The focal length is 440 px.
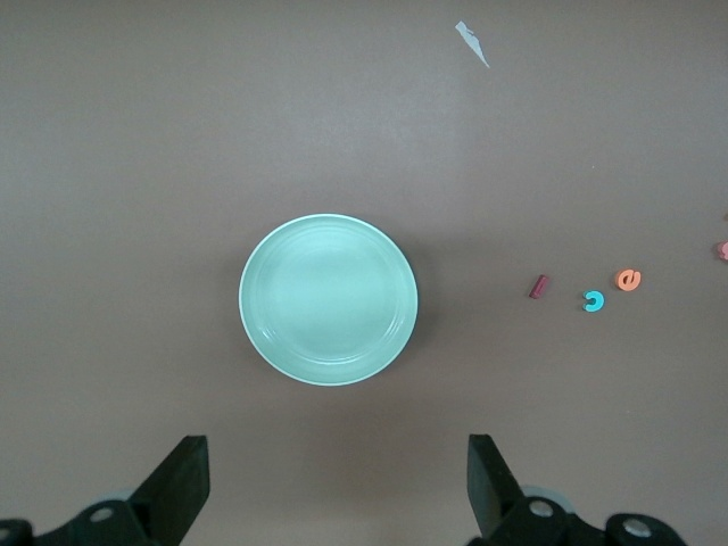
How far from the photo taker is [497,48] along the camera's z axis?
0.456 meters

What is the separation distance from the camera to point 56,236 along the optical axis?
19.50 inches

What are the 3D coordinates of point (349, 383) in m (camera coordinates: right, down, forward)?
(-0.022, 0.129, 0.535)

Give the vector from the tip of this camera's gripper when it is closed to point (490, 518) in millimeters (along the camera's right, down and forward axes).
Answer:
(45, 5, -42)

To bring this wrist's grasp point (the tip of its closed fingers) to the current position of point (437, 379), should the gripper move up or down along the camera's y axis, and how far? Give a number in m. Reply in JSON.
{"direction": "down", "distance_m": 0.061}

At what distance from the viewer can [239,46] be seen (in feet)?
1.493

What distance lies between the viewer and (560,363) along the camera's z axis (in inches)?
20.89

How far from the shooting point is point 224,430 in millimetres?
548

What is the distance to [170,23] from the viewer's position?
0.450m

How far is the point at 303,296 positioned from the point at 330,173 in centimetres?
14.2

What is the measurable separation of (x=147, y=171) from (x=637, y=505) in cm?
73.3

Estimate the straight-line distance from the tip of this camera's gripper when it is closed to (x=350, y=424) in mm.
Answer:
401

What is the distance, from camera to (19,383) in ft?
1.750

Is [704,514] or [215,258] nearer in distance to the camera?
[215,258]

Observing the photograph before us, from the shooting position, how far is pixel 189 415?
543 millimetres

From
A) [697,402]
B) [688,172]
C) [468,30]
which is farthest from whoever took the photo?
[697,402]

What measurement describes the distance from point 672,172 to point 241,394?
1.832ft

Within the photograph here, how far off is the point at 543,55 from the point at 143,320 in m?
0.533

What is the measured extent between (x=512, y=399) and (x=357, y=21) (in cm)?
46.4

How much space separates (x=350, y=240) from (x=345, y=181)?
6.5 centimetres

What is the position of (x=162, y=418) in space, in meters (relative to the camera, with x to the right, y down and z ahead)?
(-0.255, 0.174, 0.544)

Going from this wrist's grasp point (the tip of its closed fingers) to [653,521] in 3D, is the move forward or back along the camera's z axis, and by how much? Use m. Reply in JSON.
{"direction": "back", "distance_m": 0.067}

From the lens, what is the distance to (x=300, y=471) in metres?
0.561

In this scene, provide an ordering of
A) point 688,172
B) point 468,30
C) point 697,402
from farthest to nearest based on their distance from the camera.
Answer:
point 697,402 → point 688,172 → point 468,30

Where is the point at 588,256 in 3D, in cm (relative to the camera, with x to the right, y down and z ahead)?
(25.4, -2.5, 50.3)

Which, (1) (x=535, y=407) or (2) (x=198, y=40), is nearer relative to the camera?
(2) (x=198, y=40)
